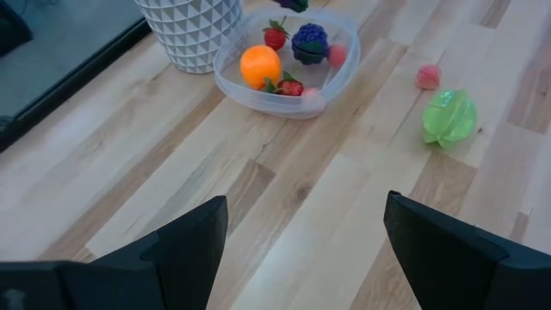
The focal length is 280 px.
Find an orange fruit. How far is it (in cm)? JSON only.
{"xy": [261, 63], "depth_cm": 34.1}
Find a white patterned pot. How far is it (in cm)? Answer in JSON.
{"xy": [192, 24], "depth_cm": 34.8}
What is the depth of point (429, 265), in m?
0.078
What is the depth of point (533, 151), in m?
0.290
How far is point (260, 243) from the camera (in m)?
0.282
